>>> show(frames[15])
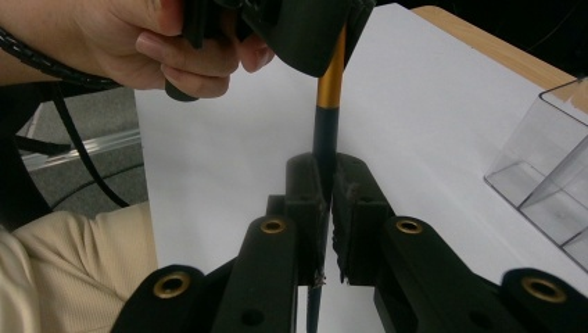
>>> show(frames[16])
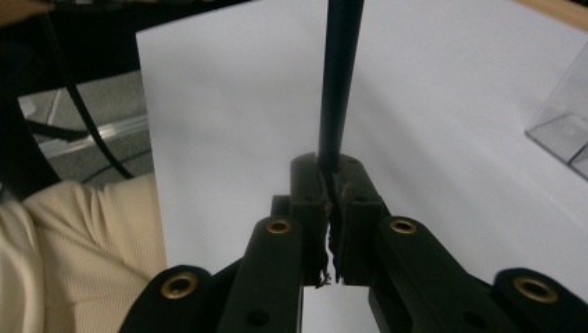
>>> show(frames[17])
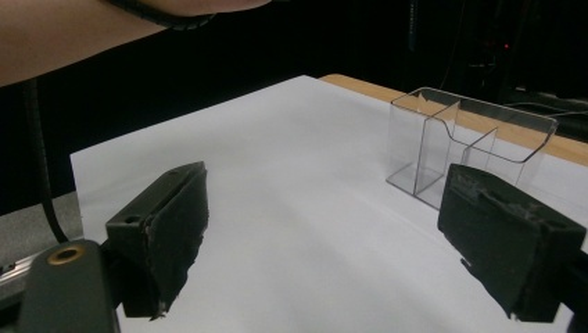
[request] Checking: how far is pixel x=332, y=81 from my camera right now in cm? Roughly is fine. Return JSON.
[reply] {"value_cm": 71}
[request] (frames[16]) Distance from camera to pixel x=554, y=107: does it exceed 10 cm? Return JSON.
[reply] {"value": true}
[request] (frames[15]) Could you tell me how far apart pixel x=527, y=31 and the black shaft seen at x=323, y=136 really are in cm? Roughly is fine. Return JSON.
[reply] {"value_cm": 157}
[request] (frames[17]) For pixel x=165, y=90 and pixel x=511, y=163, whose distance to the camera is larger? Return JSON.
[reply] {"value": "pixel x=165, y=90"}
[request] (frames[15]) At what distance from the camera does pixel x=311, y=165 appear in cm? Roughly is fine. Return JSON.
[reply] {"value_cm": 9}
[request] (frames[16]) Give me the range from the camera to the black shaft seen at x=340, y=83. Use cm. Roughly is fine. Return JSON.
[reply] {"value_cm": 8}
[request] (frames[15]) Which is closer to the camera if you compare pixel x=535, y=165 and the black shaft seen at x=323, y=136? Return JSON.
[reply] {"value": "black shaft seen at x=323, y=136"}
